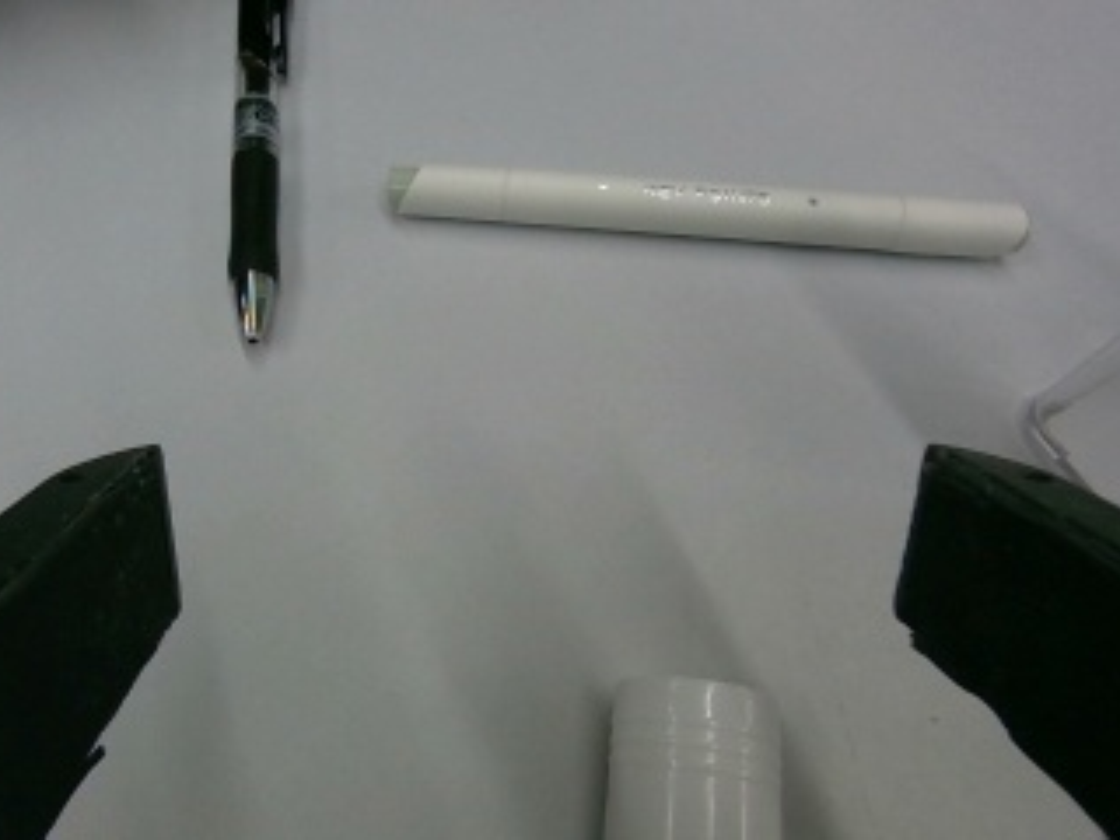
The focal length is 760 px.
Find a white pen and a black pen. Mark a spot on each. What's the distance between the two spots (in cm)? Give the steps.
White pen: pixel (512, 197), depth ≈ 18.0 cm
Black pen: pixel (257, 68), depth ≈ 20.7 cm
Gap in the image plane ≈ 8.1 cm
Depth gap = 20.7 - 18.0 = 2.7 cm
Total distance = √(gap in the image plane² + depth gap²) = √(8.1² + 2.7²) = 8.5 cm
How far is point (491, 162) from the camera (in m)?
0.199
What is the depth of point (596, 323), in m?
0.174
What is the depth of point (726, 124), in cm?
20.1
